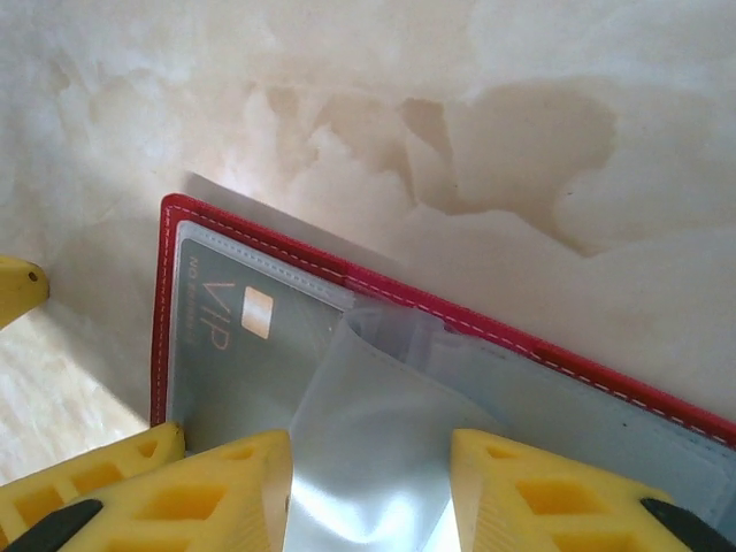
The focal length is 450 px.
**What is the depth value of point (699, 284)? Use meters. Roughly is fine.**
0.07 m

**Depth ordering question: point (94, 182) in front of point (411, 163) relative to the camera? (Y/N)**
N

**I need the actual distance from point (699, 284) to point (248, 520), not the on-screen one. Use meters. Roughly is fine.**
0.08 m

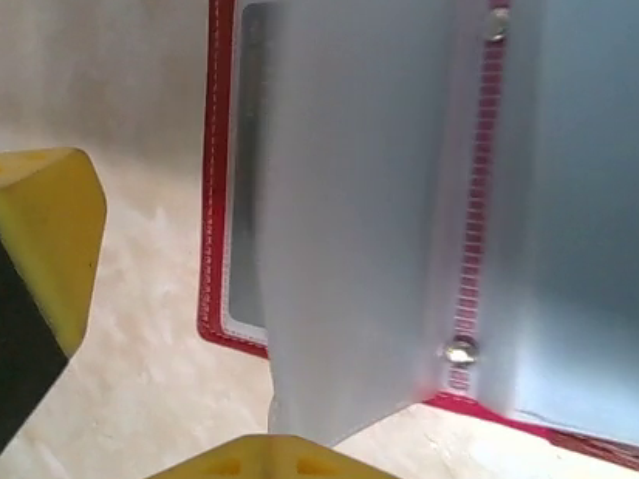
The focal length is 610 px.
**What is the depth value of point (353, 416)? Use meters. Roughly is fine.**
0.15 m

**Depth ordering question: point (619, 241) in front of the translucent leaf at (369, 169) relative to the camera? (Y/N)**
Y

**I need the actual distance from point (571, 36) to point (619, 241), not the on-screen one. Use meters. Roughly is fine.**
0.04 m

